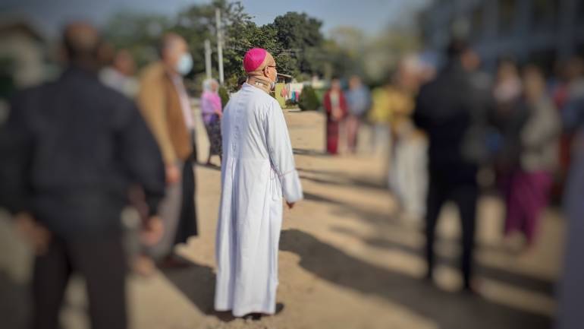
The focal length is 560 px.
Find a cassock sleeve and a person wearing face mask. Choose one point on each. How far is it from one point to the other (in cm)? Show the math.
Cassock sleeve: pixel (282, 153), depth ≈ 369.4 cm
Person wearing face mask: pixel (253, 191), depth ≈ 397.3 cm
Offset in the image plane ≈ 33.8 cm
Depth offset = 397.3 - 369.4 = 27.9 cm
Total distance = √(offset in the image plane² + depth offset²) = √(33.8² + 27.9²) = 43.8 cm
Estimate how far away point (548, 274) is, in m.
3.232
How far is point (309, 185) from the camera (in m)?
3.891
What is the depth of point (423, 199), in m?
3.156
